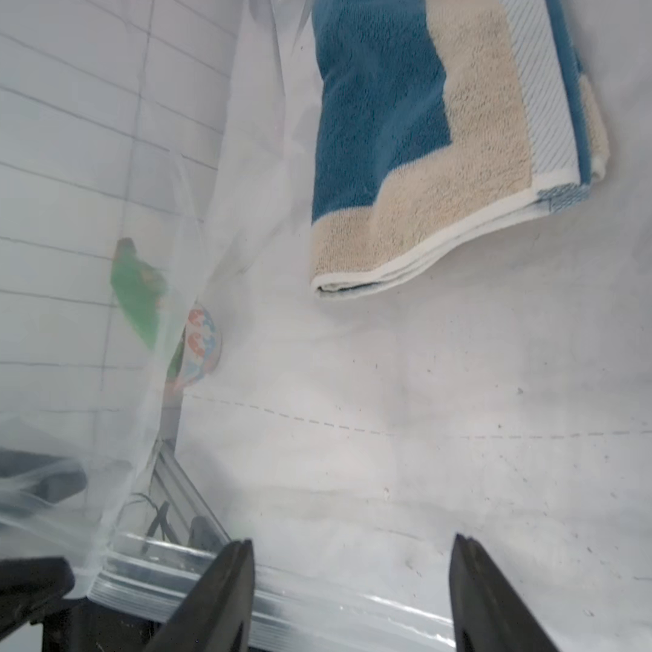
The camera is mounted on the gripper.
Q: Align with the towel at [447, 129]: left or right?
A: Easy: right.
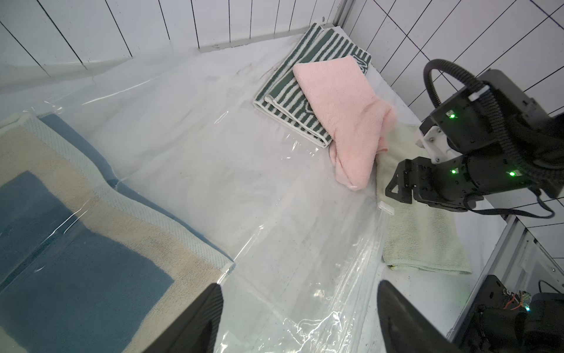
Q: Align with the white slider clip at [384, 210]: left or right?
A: Easy: right.
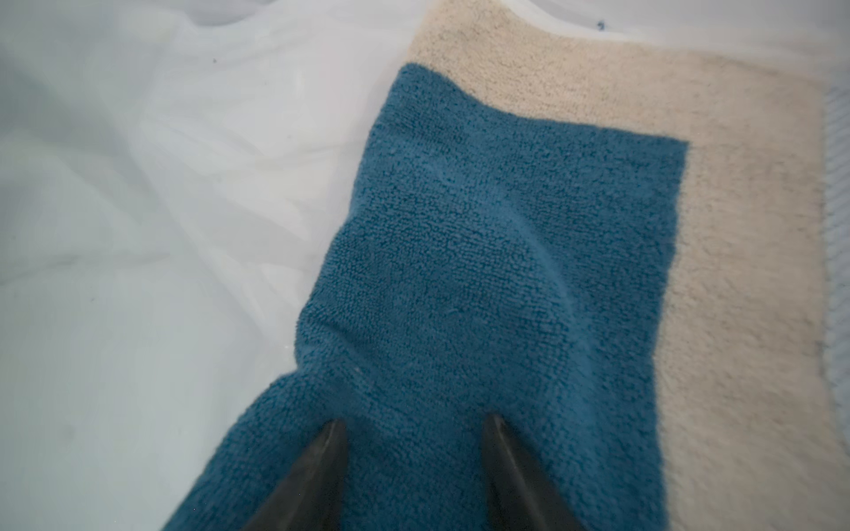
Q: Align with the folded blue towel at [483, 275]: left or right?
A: Easy: right.
